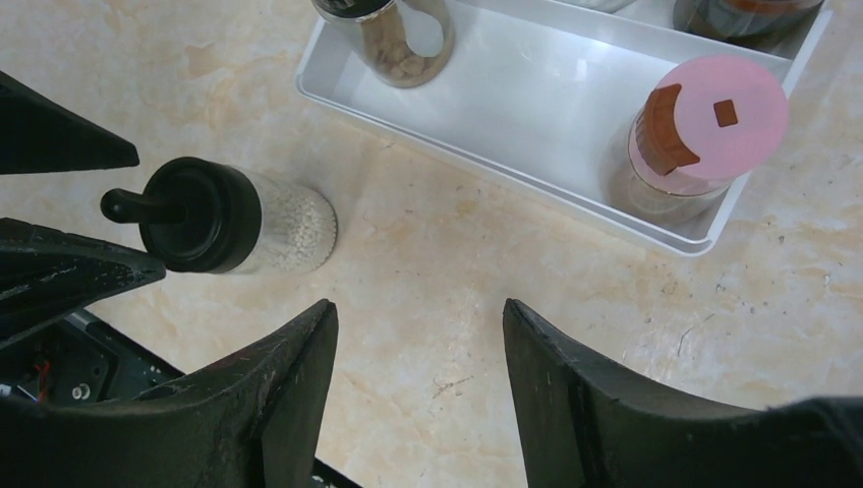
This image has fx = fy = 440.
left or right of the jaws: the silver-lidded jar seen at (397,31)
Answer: Left
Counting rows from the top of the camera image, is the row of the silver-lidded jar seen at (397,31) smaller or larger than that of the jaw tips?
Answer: Smaller
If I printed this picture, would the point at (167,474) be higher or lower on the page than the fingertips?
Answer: Lower
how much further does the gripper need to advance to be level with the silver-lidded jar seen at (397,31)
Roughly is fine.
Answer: Approximately 17 cm
